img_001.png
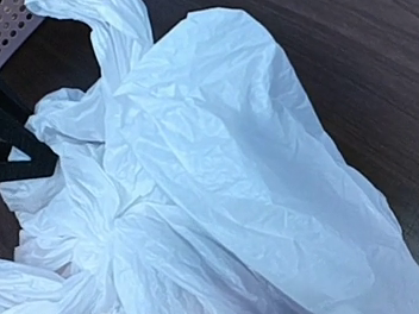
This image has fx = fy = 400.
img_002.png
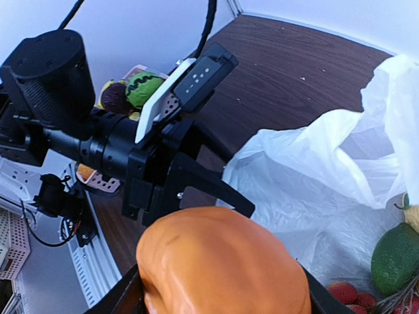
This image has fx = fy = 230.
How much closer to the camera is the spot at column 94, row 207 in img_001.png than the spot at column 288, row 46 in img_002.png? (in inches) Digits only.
10.9
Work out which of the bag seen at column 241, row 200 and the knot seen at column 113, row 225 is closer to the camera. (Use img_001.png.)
bag
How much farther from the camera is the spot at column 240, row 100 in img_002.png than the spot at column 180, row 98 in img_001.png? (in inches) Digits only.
11.6
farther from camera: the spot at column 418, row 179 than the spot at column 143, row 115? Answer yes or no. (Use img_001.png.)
Yes
